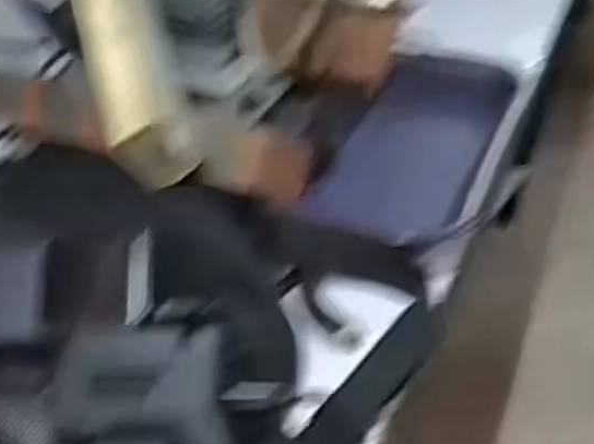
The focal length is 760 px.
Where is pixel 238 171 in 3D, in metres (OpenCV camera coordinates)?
(-0.037, -0.031, 0.481)

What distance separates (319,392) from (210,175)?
0.496 feet

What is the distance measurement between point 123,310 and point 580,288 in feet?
4.571

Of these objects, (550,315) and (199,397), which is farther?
(550,315)

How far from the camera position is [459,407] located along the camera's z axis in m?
1.271

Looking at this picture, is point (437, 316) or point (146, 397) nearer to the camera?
point (146, 397)

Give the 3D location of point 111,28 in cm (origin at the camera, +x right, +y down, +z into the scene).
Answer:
(-11.0, -11.3, 45.7)

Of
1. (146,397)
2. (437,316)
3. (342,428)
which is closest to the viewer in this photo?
(146,397)

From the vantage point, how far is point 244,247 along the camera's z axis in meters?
0.429

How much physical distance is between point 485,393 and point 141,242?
103.8 centimetres

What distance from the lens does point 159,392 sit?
332mm

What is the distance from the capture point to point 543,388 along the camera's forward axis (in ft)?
4.554

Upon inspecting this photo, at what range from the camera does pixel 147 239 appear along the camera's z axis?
1.251 feet

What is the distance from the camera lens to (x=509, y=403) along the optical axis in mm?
1321

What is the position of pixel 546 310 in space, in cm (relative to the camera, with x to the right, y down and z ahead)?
(50.4, 18.1, 154.2)

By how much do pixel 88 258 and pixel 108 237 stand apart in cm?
1.4

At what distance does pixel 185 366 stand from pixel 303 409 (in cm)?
9.5

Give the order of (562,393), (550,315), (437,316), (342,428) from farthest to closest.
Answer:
(550,315) > (562,393) > (437,316) > (342,428)

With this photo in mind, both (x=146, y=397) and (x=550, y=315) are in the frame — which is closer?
(x=146, y=397)

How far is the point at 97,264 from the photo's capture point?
14.88 inches

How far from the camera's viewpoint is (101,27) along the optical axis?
1.492 feet

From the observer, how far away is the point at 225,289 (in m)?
0.404

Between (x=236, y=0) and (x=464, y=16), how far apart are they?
1008mm
